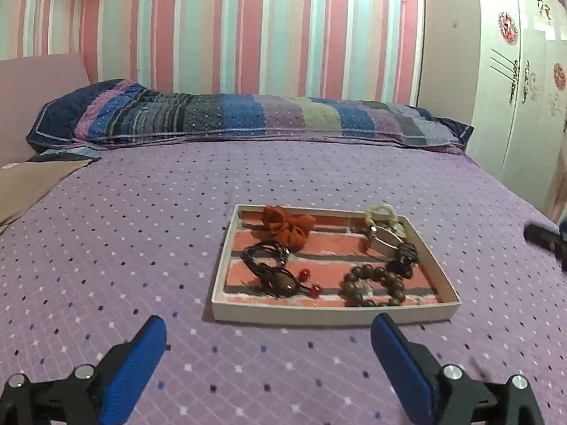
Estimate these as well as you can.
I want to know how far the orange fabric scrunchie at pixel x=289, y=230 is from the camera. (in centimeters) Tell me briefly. Along the camera's viewing axis, the orange fabric scrunchie at pixel x=289, y=230 is 44.4 cm out.
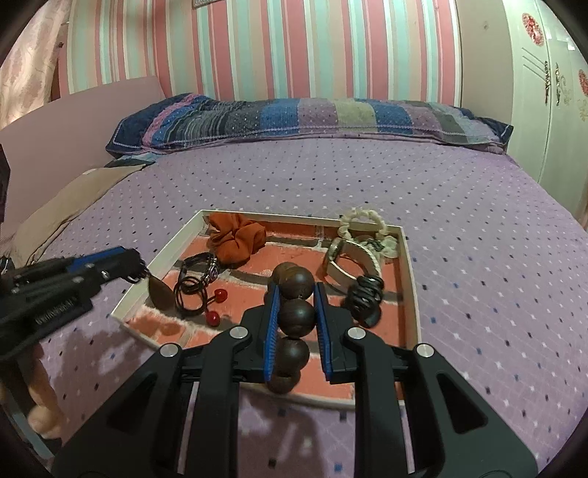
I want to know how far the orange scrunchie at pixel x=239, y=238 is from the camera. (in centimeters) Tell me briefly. Along the camera's viewing axis, the orange scrunchie at pixel x=239, y=238 is 30.5 cm out.
